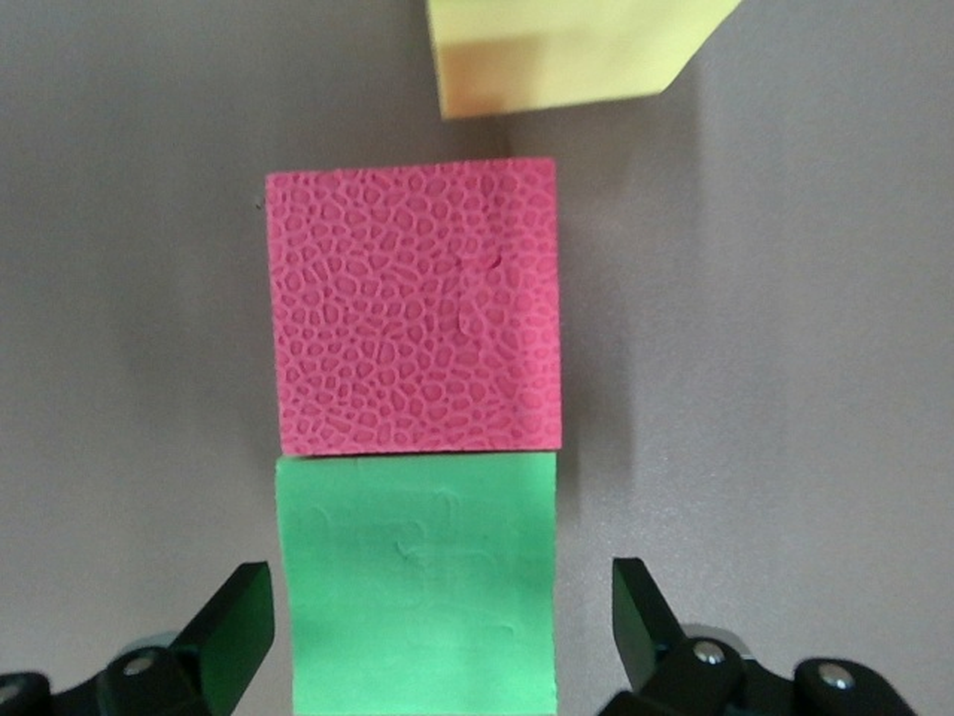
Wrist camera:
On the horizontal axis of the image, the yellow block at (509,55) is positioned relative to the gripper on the right.
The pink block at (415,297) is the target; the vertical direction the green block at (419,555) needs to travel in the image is up.
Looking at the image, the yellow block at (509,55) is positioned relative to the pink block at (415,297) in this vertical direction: up.
